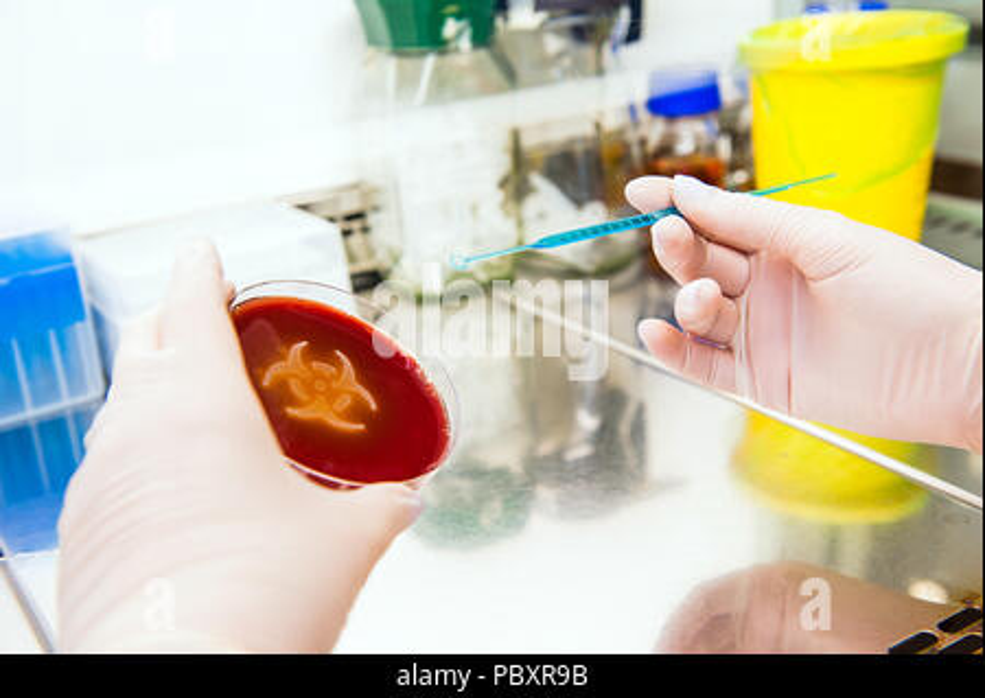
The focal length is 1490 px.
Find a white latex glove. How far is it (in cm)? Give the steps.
Position in the image: (204, 506)
Edge pixels: (178, 261), (244, 650)
Apparent size = sqrt((244 - 178)^2 + (650 - 261)^2) = 395 px
Real size ≈ 13.5 cm
Depth = focal length * real size / apparent size = 1490 * 13.5 / 395 = 50.9 cm
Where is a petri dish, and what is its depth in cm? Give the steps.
Position in the image: (342, 386)
Edge pixels: (241, 289), (434, 471)
Apparent size = sqrt((434 - 241)^2 + (471 - 289)^2) = 265 px
Real size ≈ 9.7 cm
Depth = focal length * real size / apparent size = 1490 * 9.7 / 265 = 54.5 cm
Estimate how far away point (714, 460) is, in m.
0.719
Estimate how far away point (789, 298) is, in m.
0.625
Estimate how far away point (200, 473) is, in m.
0.509
